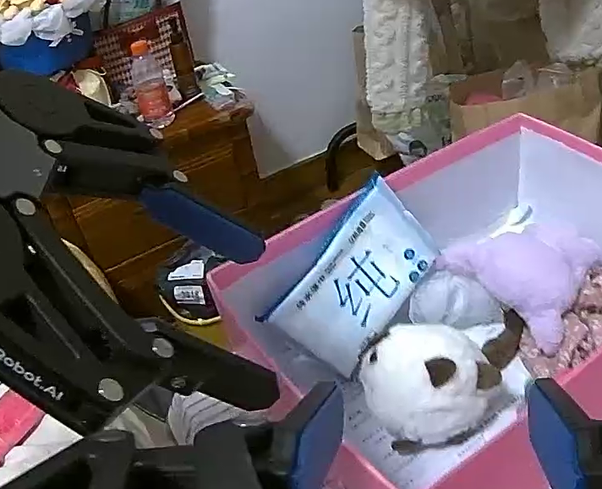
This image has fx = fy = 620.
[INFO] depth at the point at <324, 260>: 41.5 centimeters
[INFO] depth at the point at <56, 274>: 18.0 centimeters
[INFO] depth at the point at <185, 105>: 123.3 centimeters
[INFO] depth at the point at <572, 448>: 9.3 centimeters
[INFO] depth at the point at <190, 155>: 120.1 centimeters
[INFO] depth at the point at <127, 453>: 9.0 centimeters
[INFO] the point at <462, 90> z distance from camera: 129.8 centimeters
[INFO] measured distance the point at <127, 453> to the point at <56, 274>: 10.4 centimeters
